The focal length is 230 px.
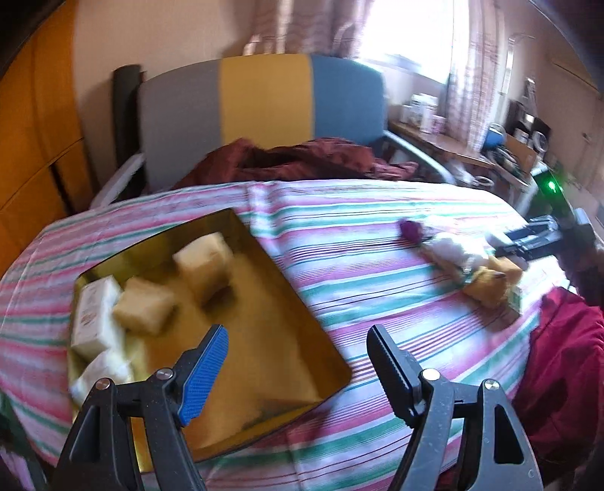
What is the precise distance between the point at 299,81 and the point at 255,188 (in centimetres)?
66.7

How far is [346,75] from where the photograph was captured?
76.4 centimetres

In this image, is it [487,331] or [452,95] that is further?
[452,95]

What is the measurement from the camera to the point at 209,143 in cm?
82.4

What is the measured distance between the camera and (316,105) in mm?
818

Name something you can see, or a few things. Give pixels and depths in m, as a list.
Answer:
- striped cloth (378, 234): 0.381 m
- gold tin (264, 321): 0.261 m

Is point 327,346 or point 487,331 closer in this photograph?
point 327,346

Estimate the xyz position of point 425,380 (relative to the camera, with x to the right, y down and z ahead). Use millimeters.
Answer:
(45, 41, 66)

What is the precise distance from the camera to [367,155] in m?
0.616

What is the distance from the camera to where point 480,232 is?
42.6 cm

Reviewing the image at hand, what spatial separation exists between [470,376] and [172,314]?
0.382m

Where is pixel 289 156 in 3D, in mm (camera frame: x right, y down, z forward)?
(-20, -295, 585)

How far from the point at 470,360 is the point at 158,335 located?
392 millimetres

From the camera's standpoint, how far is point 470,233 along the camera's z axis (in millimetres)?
417

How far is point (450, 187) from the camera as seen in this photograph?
0.573 metres

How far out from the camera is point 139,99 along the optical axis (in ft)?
2.074

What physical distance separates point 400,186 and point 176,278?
0.533 metres

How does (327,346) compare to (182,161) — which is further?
(182,161)
